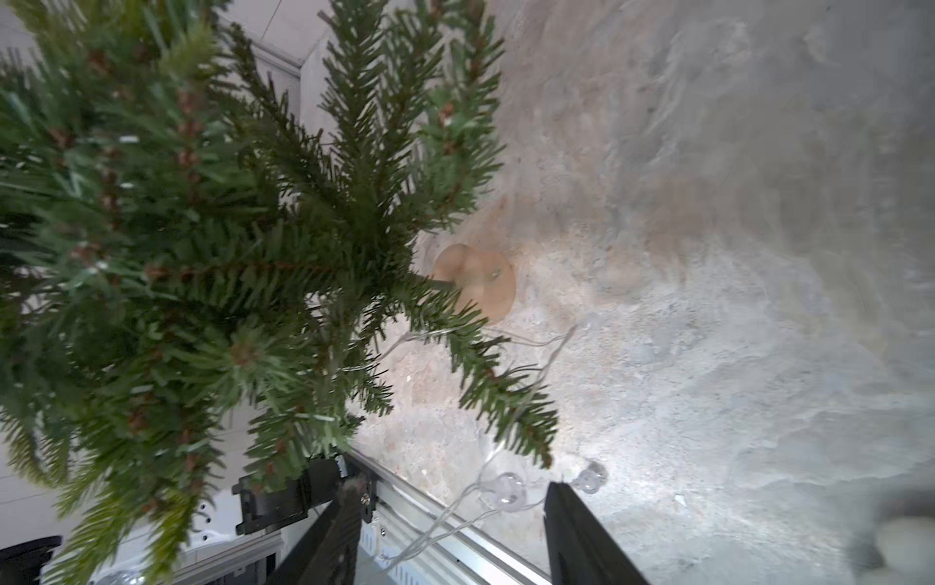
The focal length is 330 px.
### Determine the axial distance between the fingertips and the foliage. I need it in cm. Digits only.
3.5

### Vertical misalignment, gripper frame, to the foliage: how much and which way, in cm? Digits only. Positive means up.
5.7

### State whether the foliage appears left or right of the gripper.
left

